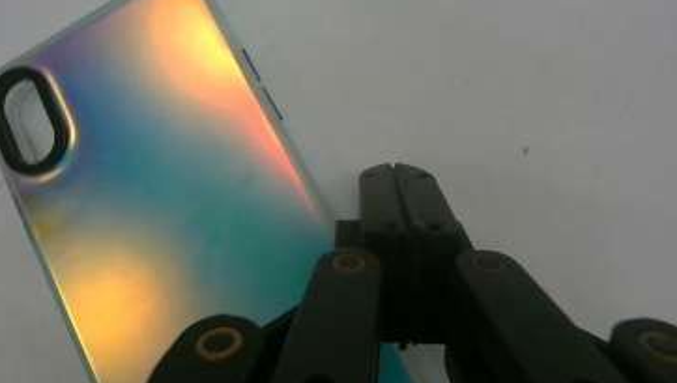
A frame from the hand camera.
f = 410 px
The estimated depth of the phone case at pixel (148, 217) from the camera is 122 mm.
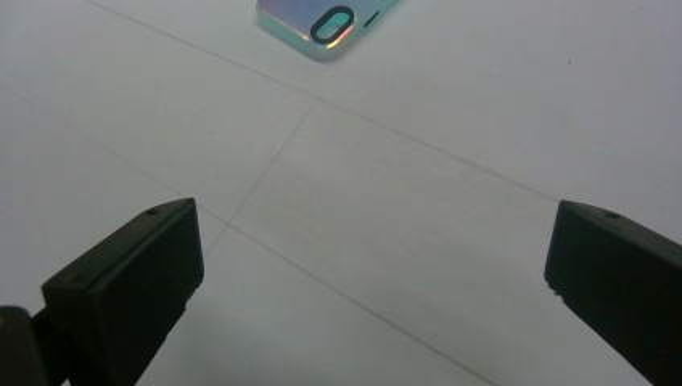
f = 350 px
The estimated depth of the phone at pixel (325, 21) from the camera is 226 mm.
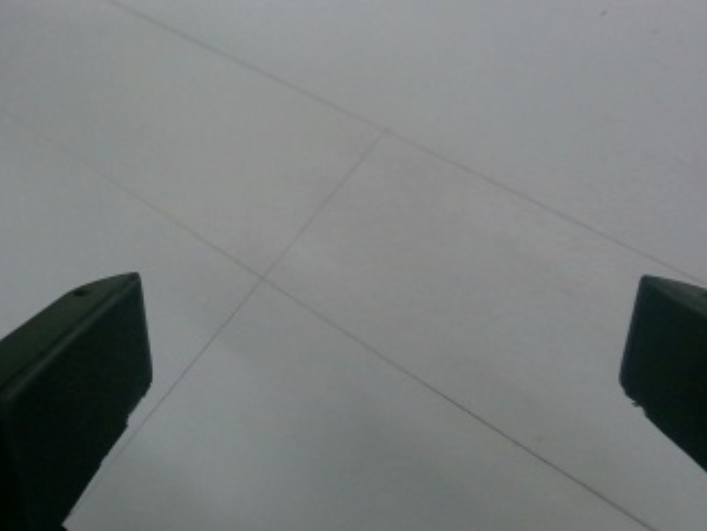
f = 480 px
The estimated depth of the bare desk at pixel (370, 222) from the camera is 209 mm.
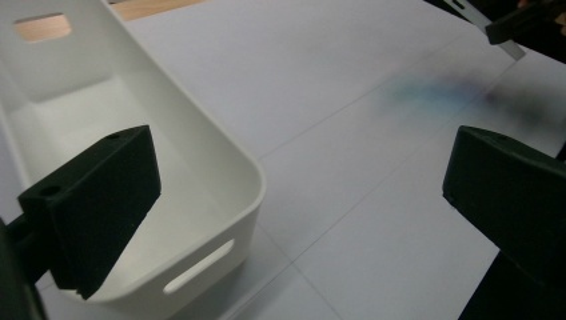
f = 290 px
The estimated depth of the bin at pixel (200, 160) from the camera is 233 mm.
